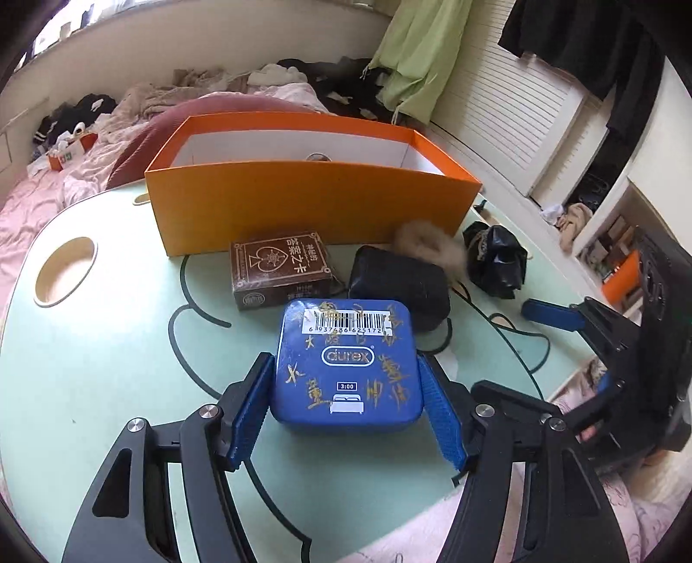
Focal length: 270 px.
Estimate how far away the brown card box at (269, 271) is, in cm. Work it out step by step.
Physical size ≈ 5.5 cm
Opposite edges: (231, 278), (327, 262)
Apparent size = √((327 − 231)² + (278 − 262)²) = 97 px
Depth = focal length × physical size ÷ apparent size = 270 × 5.5 ÷ 97 = 15.3 cm
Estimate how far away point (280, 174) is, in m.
0.139
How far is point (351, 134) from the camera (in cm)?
24.7
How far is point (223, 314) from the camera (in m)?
0.142
